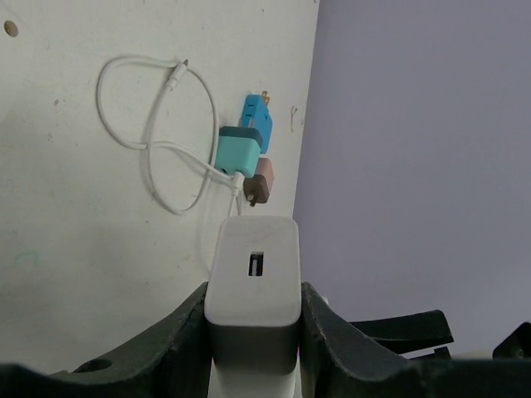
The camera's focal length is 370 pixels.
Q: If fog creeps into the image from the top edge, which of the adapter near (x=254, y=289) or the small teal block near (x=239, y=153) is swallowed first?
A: the small teal block
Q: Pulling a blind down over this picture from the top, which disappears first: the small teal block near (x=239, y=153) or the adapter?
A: the small teal block
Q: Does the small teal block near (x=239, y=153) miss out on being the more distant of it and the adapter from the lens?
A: no
